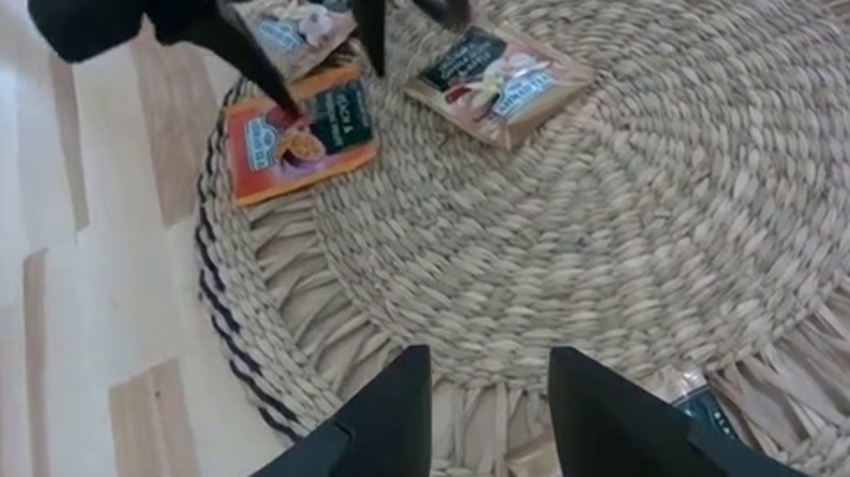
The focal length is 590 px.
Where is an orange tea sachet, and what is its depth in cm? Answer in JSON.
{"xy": [290, 153], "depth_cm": 29.4}
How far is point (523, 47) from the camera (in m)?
0.286
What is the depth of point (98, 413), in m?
0.267
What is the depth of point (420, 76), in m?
0.294
